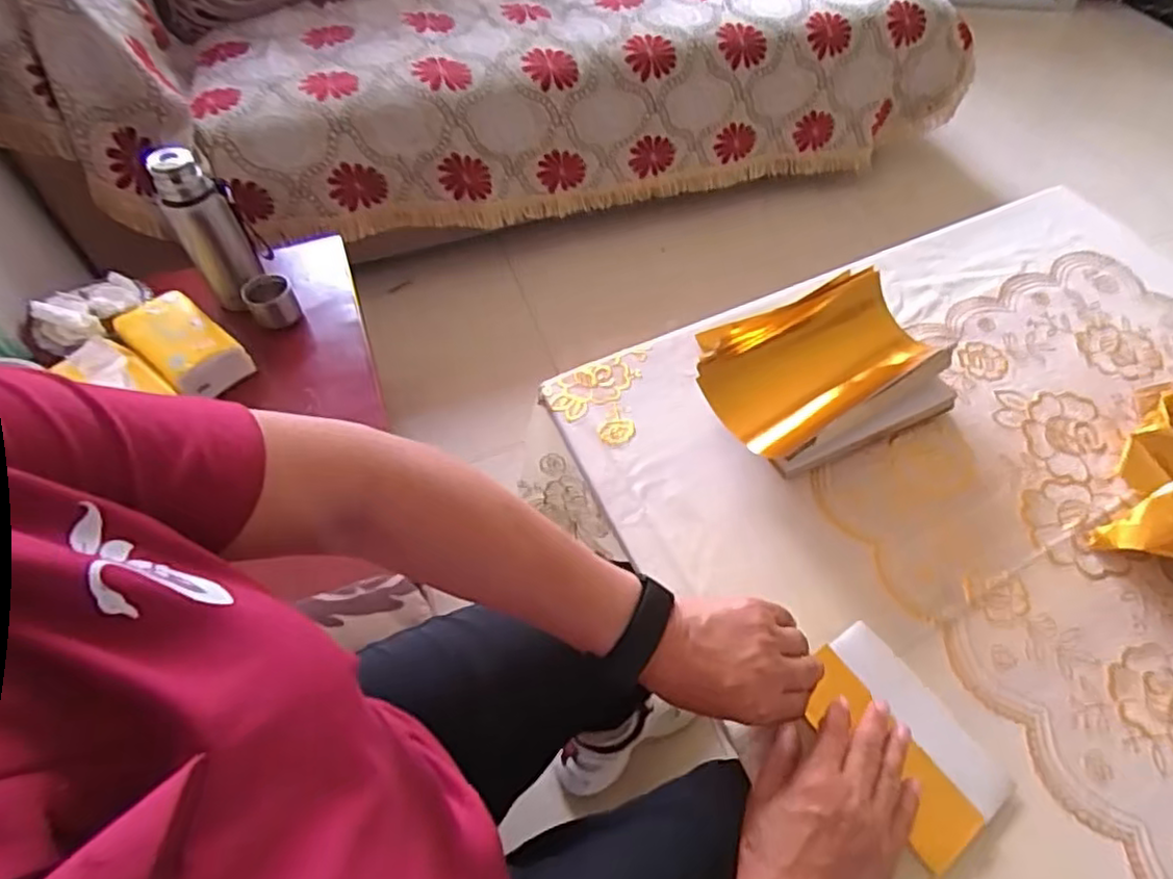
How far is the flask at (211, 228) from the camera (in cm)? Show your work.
Edges: (149, 151), (243, 310)
Actual span ≈ 24.7 cm
Span in pixels = sqrt((243 - 149)^2 + (310 - 151)^2) = 185 px
Focal length ≈ 690 px
Distance from the camera = focal length * actual span / span in pixels = 690 * 24.7 / 185 = 92.1 cm
